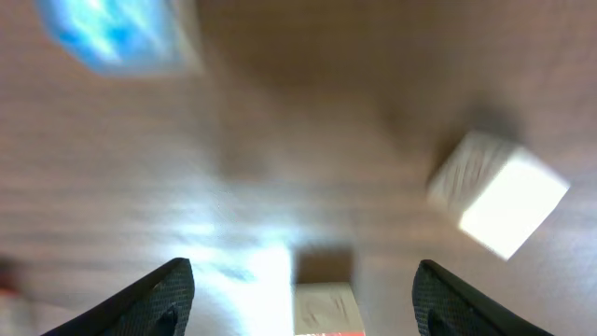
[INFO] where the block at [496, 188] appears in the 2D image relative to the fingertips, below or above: Above.
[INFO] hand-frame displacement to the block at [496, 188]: 8cm to the right, 1cm up, 3cm forward.
